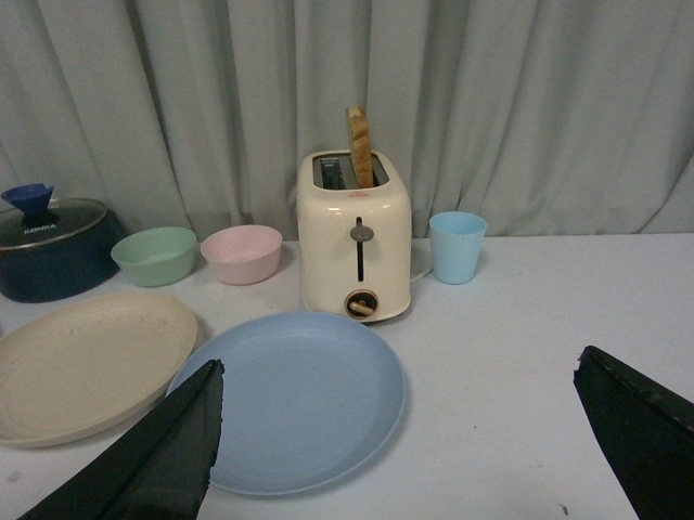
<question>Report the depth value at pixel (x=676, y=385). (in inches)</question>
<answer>Its depth is about 17.4 inches.</answer>
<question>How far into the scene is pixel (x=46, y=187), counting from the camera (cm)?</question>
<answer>The camera is 60.4 centimetres from pixel (x=46, y=187).</answer>
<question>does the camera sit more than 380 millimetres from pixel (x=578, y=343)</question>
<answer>Yes</answer>
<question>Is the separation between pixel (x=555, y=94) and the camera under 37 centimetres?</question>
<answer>No</answer>
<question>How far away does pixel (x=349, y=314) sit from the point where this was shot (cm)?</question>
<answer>50.7 centimetres, roughly.</answer>
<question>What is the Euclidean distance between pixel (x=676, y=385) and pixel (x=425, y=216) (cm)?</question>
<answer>39.0 centimetres</answer>
